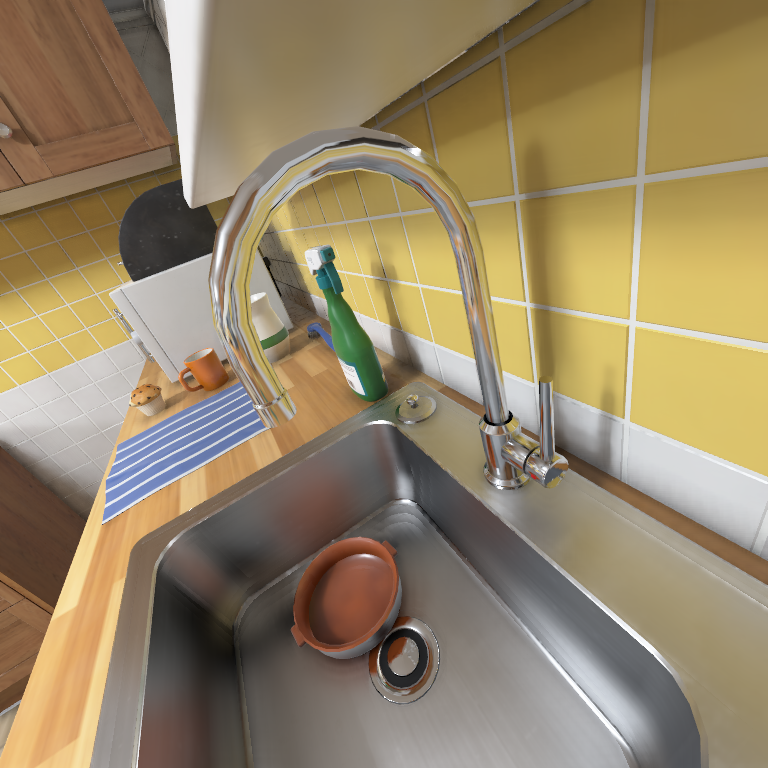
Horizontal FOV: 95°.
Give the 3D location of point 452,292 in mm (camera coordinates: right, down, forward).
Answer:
(89, -119, 458)

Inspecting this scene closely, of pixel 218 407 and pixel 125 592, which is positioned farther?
pixel 218 407

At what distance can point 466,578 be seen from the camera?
493 millimetres

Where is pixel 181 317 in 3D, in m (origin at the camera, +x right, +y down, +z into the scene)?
(-0.557, -0.183, 0.967)

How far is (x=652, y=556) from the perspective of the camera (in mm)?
292

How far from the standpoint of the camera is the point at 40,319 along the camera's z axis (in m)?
1.30

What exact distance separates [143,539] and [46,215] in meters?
1.36

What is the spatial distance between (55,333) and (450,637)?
168.1 cm

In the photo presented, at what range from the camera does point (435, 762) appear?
35.2 cm

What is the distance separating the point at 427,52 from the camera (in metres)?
0.25

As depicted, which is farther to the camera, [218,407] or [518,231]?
[218,407]

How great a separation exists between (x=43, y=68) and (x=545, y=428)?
1.44 metres

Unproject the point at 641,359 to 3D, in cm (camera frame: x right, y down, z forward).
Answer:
(20.4, -1.9, 27.9)

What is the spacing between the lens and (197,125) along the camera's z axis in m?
0.23

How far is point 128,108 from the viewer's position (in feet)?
3.22

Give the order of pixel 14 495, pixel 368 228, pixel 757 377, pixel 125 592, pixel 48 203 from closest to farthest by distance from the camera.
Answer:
pixel 757 377 → pixel 125 592 → pixel 368 228 → pixel 48 203 → pixel 14 495

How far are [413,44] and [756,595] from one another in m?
0.44

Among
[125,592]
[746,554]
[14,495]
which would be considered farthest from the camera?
[14,495]

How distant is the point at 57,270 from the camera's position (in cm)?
127.9

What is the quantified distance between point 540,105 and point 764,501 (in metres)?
0.33

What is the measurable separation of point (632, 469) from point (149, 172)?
1.71 meters

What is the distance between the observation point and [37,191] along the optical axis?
1.04 m

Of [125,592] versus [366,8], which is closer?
[366,8]
